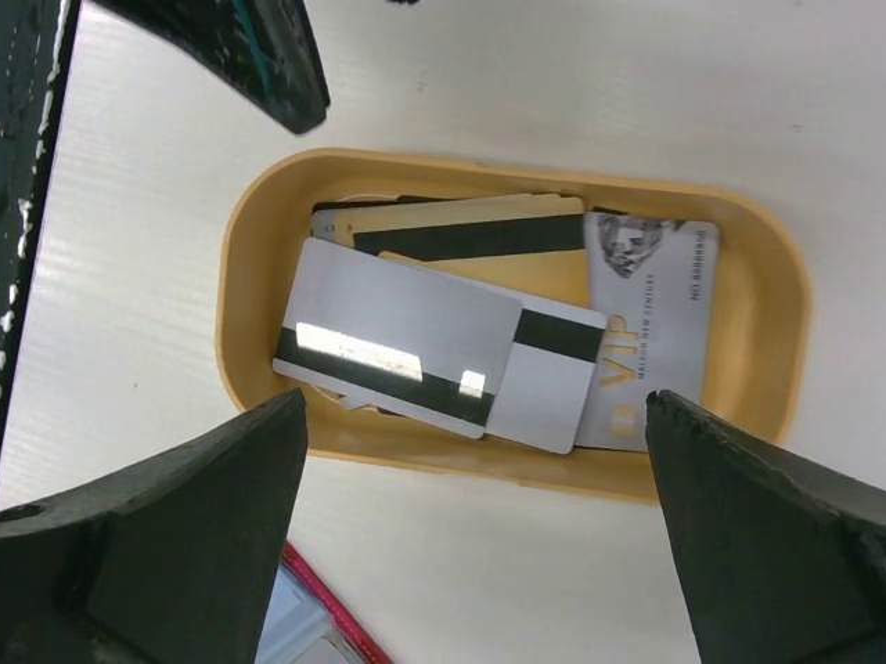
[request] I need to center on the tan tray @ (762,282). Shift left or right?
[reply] right
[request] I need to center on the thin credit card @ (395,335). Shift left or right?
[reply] left
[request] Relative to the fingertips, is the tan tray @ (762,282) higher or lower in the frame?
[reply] higher
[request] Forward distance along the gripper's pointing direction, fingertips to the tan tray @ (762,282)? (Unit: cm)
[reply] 6.4 cm
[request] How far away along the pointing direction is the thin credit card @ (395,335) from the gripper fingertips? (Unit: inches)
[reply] 2.4 in
